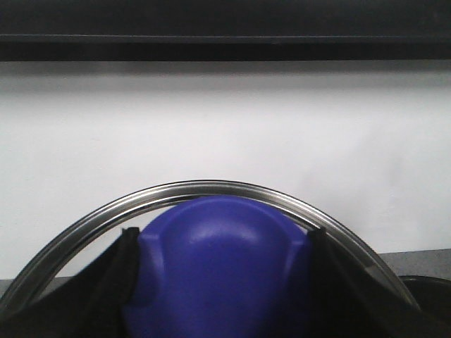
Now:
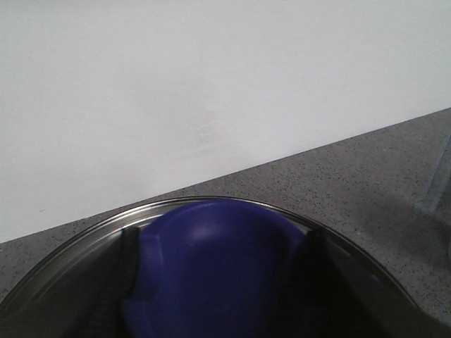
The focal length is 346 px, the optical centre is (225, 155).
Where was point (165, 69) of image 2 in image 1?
[371, 165]
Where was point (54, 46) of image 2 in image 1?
[303, 144]
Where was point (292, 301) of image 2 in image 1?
on the gripper
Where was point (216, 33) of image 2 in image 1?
[418, 144]
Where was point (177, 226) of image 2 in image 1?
moved
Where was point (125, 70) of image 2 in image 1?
[343, 163]
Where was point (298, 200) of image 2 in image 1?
out of view
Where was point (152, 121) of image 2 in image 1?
[350, 201]
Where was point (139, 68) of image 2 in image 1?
[352, 163]
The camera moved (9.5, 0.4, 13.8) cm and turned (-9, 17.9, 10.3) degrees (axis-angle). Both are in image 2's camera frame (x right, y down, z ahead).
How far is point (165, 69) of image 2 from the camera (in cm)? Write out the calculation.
Match in image 1: (371, 165)
Lens distortion: small
With the camera's turn undone = (371, 165) rotated by (9, -17.9, -10.3) degrees = (251, 96)
Disparity in x = 251 - 165 = 86 px
Pixels from centre = 251 - 225 = 26 px
Depth = (focal length * move right - pixels from centre * move ahead) / disparity = (346 * 9.5 - 26 * 13.8) / 86 = (3287 - 358.8) / 86 = 2928.2 / 86 = 34.0 cm
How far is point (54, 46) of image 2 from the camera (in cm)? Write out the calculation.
Match in image 1: (303, 144)
Lens distortion: small
With the camera's turn undone = (303, 144) rotated by (9, -17.9, -10.3) degrees = (186, 85)
Disparity in x = 186 - 54 = 132 px
Pixels from centre = 186 - 225 = -39 px
Depth = (focal length * move right - pixels from centre * move ahead) / disparity = (346 * 9.5 - (-39) * 13.8) / 132 = (3287 - (-538.2)) / 132 = 3825.2 / 132 = 29.0 cm
